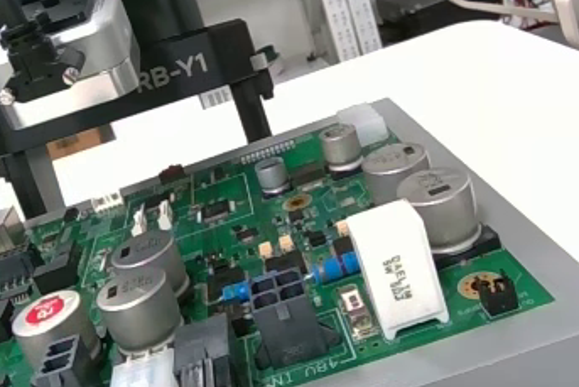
Q1. how long is the white block near column 394, row 250
A1. 0.028 m.

Q2. From this photo, how wide is the white block near column 394, row 250?
A2. Around 0.015 m, I'd say.

